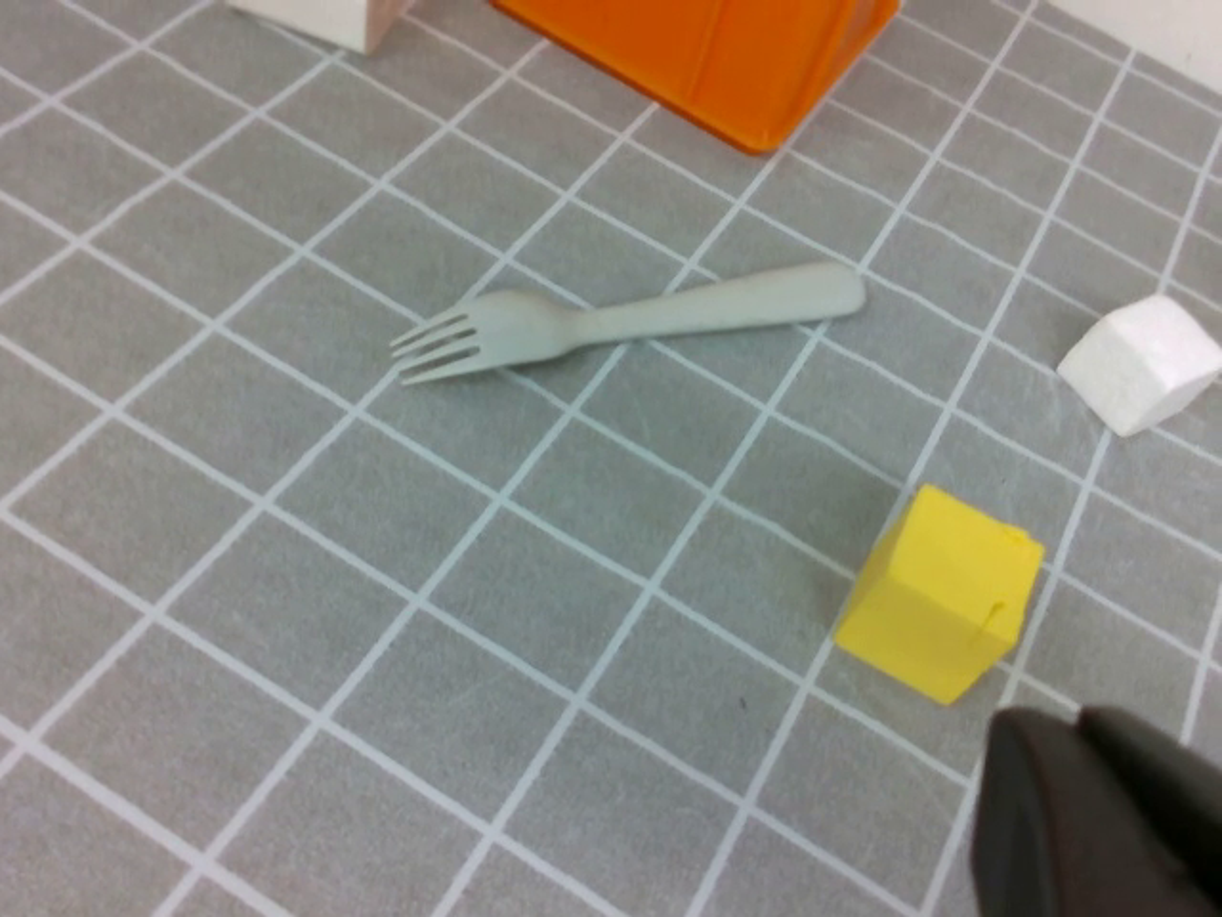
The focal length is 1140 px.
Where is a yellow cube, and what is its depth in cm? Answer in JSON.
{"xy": [942, 593], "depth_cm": 28.4}
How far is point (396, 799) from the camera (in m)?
0.26
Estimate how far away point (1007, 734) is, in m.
0.11
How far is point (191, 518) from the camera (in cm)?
29.3
